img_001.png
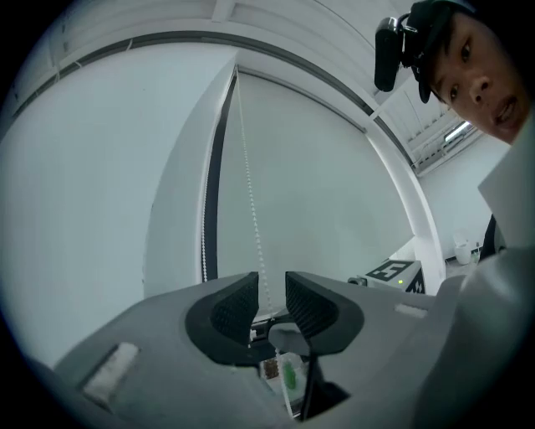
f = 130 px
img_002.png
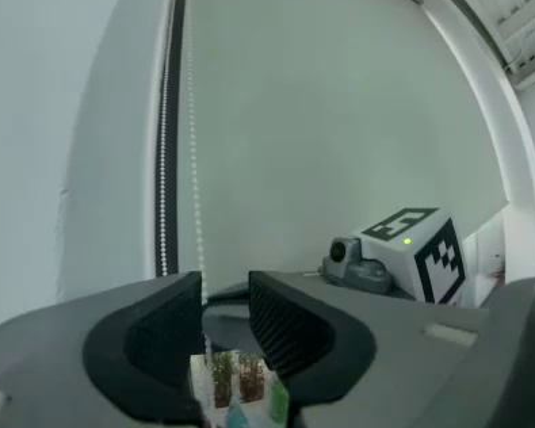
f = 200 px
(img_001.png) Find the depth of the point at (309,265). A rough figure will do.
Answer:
0.27m
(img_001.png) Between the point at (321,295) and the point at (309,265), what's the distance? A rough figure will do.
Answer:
0.23m
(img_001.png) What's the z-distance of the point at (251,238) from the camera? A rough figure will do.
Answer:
0.25m
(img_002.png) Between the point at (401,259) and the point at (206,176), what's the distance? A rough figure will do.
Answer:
0.21m
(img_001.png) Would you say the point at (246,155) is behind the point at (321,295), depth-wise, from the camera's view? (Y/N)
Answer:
Y
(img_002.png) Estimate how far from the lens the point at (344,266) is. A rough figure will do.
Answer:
0.17m
